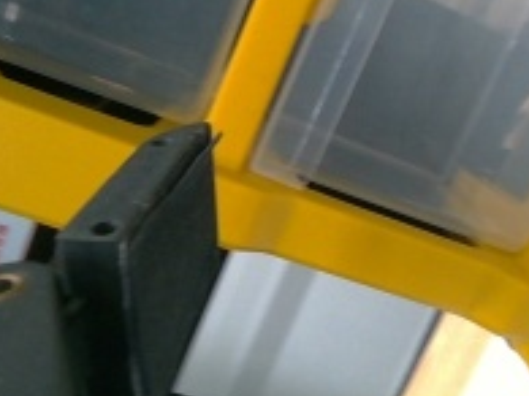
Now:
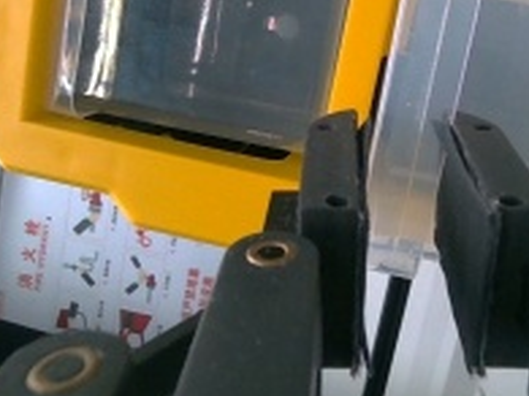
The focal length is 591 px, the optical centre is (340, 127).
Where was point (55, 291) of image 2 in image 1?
out of view
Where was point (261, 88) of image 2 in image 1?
[136, 33]
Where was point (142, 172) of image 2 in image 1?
out of view
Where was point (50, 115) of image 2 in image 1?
out of view
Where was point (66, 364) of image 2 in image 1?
on the gripper
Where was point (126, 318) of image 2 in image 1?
out of view
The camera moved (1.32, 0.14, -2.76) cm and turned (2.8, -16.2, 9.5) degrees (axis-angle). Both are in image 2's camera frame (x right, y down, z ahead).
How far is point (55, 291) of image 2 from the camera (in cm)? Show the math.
In image 1: out of view, so can't triangulate
Estimated depth: about 146.0 cm
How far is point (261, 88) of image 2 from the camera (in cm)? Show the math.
In image 1: (136, 33)
Lens distortion: small
Corrected for the turn = (136, 33) rotated by (-2.8, 16.2, -9.5) degrees = (301, 86)
Disparity in x = 301 - 261 = 40 px
Pixels from centre = 301 - 340 = -39 px
Depth = (focal length * move right - pixels from centre * move ahead) / disparity = (591 * 1.32 - (-39) * (-2.76)) / 40 = (780.12 - 107.64) / 40 = 672.48 / 40 = 16.8 cm
